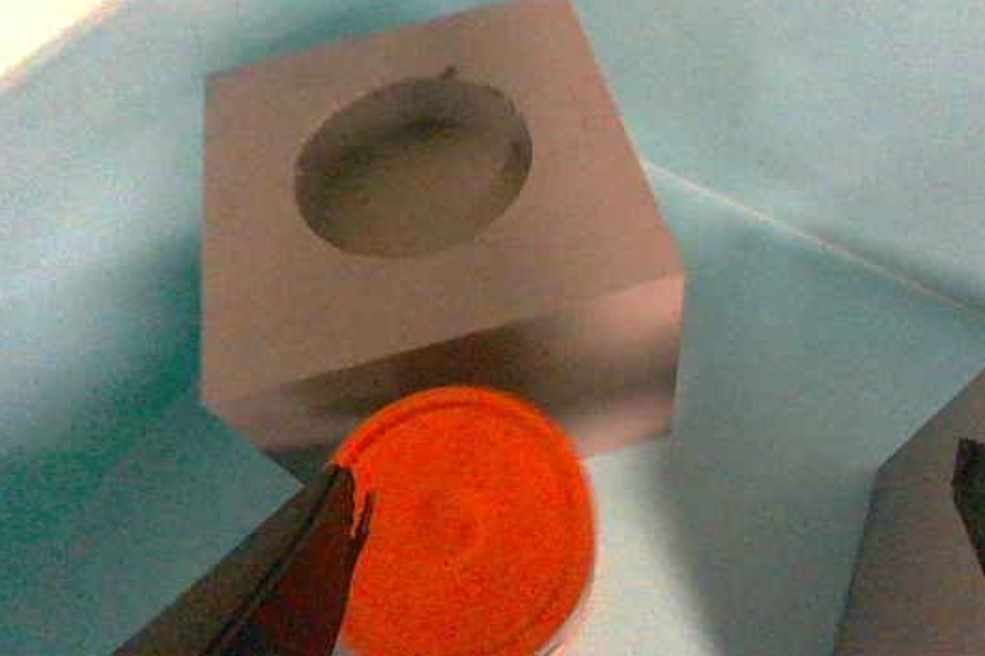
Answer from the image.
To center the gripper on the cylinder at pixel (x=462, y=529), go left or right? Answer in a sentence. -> It's left for the cylinder at pixel (x=462, y=529).
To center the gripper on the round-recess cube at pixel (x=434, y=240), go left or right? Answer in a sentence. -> It's left for the round-recess cube at pixel (x=434, y=240).
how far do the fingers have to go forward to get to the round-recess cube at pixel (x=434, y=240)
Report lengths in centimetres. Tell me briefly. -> Looks like 7 centimetres.
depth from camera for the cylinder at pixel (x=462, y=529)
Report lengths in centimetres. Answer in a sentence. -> Its depth is about 12 centimetres.
